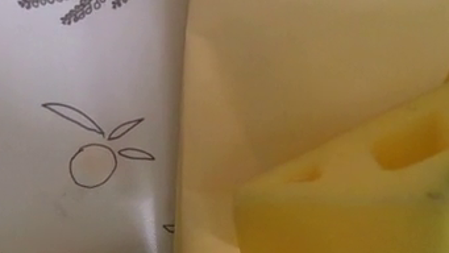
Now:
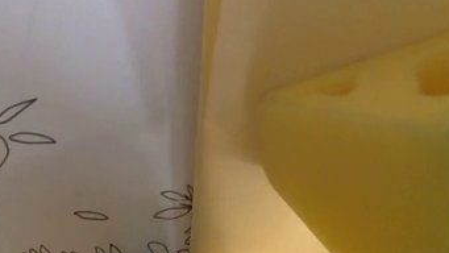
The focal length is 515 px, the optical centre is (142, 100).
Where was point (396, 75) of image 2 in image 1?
moved
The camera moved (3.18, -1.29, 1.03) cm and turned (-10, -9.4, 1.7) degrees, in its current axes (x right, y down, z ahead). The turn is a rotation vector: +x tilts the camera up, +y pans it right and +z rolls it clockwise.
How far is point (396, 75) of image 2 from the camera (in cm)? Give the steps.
Same point in image 1: it moved, so can't triangulate
Depth ≈ 6.1 cm
